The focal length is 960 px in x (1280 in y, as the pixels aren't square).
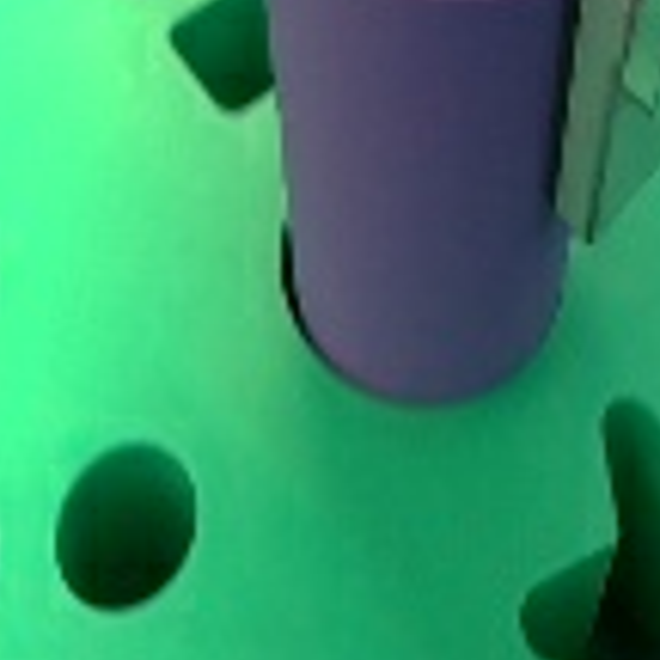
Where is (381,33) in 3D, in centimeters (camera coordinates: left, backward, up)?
(-0.6, -10.9, 2.6)

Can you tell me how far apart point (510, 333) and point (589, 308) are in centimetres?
2.3

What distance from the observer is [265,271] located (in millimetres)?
173

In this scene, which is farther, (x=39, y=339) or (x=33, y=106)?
(x=33, y=106)

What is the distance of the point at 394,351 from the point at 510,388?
0.88 inches

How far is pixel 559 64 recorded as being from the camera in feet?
0.376

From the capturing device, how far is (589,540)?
146mm

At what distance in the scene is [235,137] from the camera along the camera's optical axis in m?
0.189

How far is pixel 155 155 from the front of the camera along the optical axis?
18.8 cm

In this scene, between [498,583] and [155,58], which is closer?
[498,583]

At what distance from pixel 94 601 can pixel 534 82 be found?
0.103m

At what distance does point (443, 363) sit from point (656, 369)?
3.9 centimetres

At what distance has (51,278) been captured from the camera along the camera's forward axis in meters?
0.176

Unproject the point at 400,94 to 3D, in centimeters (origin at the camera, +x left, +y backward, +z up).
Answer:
(-0.9, -11.5, 2.2)

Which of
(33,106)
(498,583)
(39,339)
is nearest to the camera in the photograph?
(498,583)

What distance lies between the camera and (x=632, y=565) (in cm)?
17.8

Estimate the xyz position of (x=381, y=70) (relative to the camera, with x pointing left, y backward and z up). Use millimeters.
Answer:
(-6, -113, 23)

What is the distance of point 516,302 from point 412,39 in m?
0.047

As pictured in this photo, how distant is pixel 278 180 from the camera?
183mm

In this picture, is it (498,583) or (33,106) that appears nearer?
(498,583)

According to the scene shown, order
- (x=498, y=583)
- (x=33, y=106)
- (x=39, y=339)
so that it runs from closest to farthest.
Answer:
(x=498, y=583) < (x=39, y=339) < (x=33, y=106)

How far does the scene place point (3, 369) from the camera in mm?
168

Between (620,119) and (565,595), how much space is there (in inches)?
2.40
